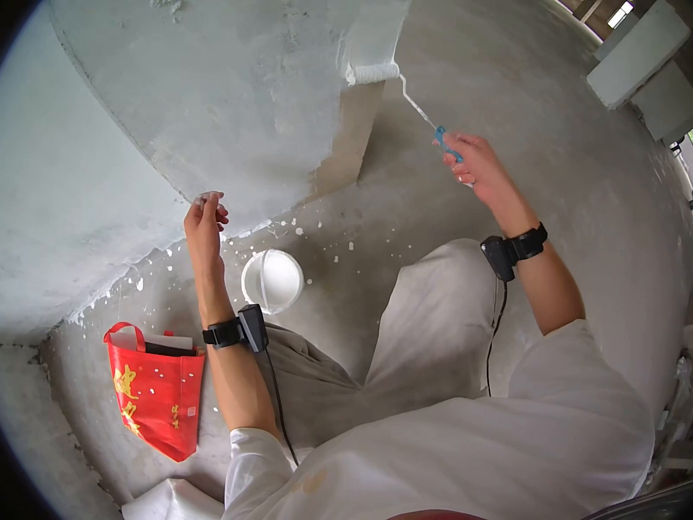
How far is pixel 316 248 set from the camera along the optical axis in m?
0.90

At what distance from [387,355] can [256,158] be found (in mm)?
499

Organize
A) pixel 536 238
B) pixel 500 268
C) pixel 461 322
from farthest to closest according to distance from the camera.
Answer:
pixel 461 322
pixel 500 268
pixel 536 238

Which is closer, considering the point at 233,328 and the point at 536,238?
the point at 536,238

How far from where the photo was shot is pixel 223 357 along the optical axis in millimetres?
341

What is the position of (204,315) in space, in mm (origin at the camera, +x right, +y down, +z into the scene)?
(-207, 82, 342)

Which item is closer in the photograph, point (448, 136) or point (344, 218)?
point (448, 136)

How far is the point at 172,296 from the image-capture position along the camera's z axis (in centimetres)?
81.0

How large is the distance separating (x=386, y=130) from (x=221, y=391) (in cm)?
103.5

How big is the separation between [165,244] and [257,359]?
68.6 cm

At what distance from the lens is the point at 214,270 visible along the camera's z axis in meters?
0.36

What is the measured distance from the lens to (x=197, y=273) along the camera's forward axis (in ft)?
1.13

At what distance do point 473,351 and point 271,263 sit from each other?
582mm

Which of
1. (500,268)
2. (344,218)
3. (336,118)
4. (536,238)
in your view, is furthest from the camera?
(344,218)

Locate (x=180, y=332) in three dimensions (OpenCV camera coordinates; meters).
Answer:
(-0.586, 0.256, 0.780)

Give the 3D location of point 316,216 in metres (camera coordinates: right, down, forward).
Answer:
(-0.106, -0.152, 0.927)

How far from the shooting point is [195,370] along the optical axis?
0.70 m

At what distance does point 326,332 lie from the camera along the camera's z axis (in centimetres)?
84.9

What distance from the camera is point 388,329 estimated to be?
20.19 inches

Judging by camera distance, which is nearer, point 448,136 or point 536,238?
point 536,238

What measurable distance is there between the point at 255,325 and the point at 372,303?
0.56 meters

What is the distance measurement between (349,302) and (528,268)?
631 mm

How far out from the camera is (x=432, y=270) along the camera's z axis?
440mm
